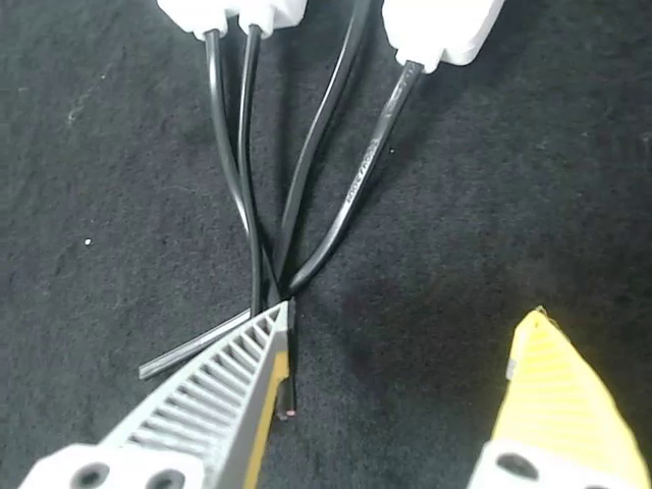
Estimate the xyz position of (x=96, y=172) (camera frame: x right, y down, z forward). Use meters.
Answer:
(-0.085, -0.026, 0.180)

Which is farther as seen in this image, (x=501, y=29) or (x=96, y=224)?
(x=96, y=224)

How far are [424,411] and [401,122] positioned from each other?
3.46 inches

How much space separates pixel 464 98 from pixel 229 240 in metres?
0.09

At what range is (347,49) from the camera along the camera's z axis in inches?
5.95

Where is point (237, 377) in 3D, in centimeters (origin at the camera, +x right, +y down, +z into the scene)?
(-1.6, 2.8, 9.5)

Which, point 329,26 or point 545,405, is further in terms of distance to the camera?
point 329,26

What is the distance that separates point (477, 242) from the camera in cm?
13.6

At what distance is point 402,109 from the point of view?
14.7 centimetres

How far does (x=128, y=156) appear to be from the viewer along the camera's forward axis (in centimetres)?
17.7

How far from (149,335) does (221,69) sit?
9.7cm

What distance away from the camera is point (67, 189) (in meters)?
0.18

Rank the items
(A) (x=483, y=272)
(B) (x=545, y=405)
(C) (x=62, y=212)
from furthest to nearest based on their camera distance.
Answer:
(C) (x=62, y=212) → (A) (x=483, y=272) → (B) (x=545, y=405)

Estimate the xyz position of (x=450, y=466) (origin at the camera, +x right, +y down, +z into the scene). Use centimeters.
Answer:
(3.8, 6.4, 13.2)

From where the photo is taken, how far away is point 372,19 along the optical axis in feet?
0.51

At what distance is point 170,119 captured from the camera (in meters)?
0.17

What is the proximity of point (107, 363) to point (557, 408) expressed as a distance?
0.477 ft

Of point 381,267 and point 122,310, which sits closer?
point 381,267

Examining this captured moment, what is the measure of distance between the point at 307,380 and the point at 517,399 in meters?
0.07

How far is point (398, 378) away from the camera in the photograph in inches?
5.46

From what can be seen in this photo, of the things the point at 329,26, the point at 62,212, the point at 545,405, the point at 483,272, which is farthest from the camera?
the point at 62,212

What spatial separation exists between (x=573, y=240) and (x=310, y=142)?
0.08m

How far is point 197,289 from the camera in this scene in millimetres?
162
